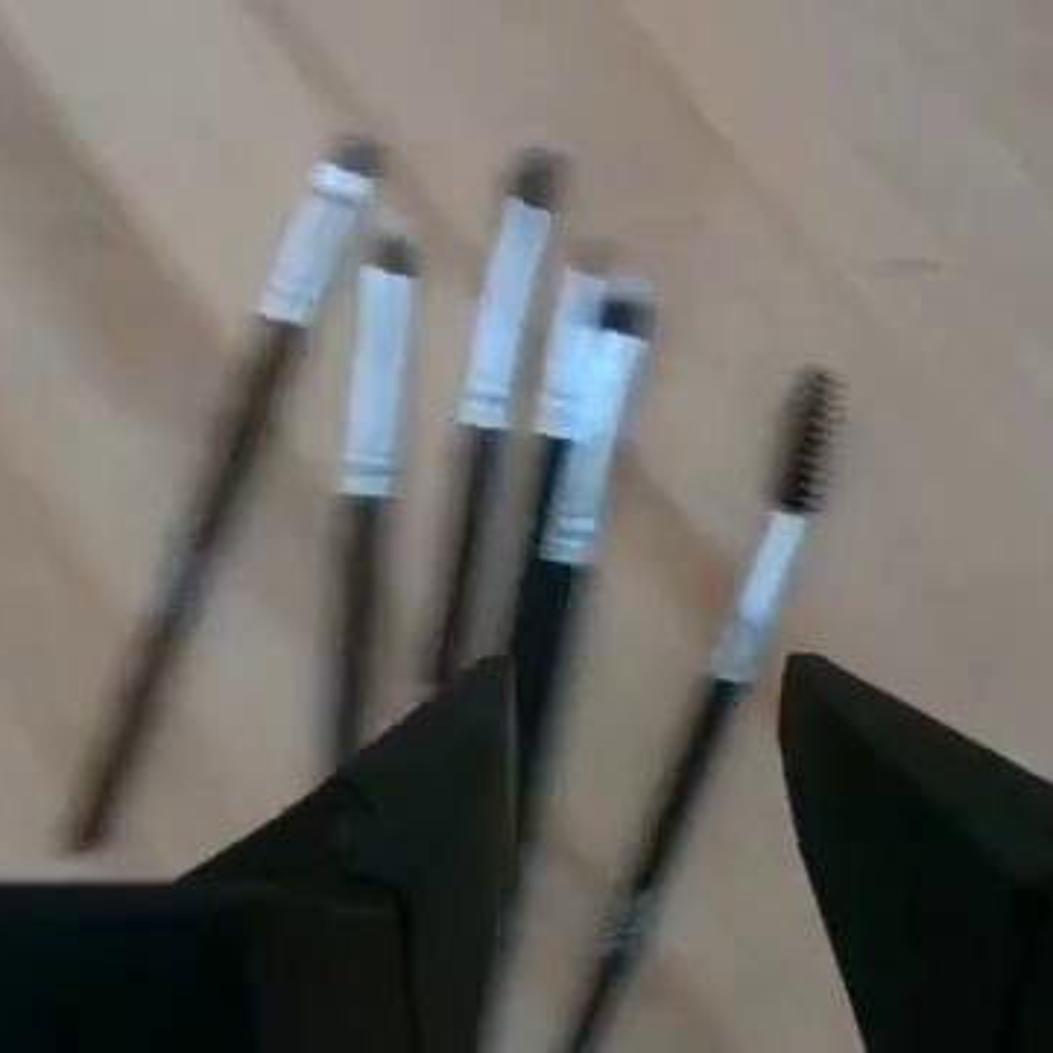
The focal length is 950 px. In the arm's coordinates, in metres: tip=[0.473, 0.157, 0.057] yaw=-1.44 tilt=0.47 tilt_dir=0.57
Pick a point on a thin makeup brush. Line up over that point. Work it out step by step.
Thin makeup brush: pixel (343, 179)
Where the gripper would land: (677, 660)
Offset right in the picture: about -0.059 m
Offset up in the picture: about 0.085 m
Picture right, in the arm's axes = (cos(yaw), sin(yaw)) = (cos(-1.44), sin(-1.44)) = (0.130, -0.991)
Picture up, in the arm's axes = (-sin(yaw), cos(yaw)) = (0.991, 0.130)
Move = offset right * picture right + offset up * picture up = -0.059 * (0.130, -0.991) + 0.085 * (0.991, 0.130) = (0.077, 0.070) m
Goal = tip + move = (0.473, 0.157) + (0.077, 0.070) = (0.550, 0.227) m
Length of the move = sqrt(0.077^2 + 0.070^2) = 0.104 m
Lined up to begin with (within 0.02 m)? 0.104 >= 0.02, so no
